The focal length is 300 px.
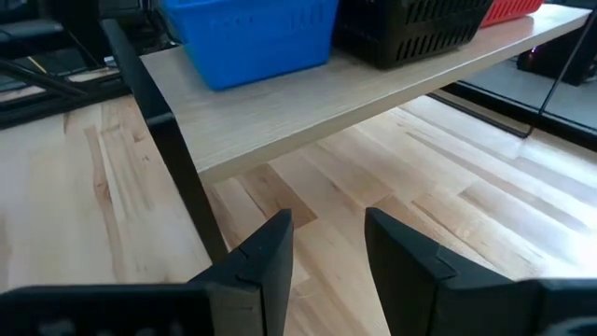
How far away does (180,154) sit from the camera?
0.13 meters

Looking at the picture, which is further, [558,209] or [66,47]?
[66,47]

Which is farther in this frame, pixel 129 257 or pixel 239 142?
pixel 129 257

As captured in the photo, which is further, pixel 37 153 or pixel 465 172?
pixel 37 153

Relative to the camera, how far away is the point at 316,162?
383 mm

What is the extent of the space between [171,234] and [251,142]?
20.2 cm

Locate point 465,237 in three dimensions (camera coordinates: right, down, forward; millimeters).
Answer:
(151, 64, 286)

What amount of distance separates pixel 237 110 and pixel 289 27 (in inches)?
2.31

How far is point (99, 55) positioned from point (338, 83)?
96.9 cm

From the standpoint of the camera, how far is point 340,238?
0.967 ft

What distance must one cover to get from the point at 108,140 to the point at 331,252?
384mm

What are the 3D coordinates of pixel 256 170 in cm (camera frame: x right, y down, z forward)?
(-6.0, 0.1, 38.0)

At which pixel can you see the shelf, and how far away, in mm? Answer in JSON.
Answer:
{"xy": [308, 106], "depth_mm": 187}

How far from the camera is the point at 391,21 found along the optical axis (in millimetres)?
188

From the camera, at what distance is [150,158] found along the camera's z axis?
0.41 metres

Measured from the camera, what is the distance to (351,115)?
0.18 metres

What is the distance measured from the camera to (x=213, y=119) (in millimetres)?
184

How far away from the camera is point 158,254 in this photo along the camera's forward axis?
0.970ft
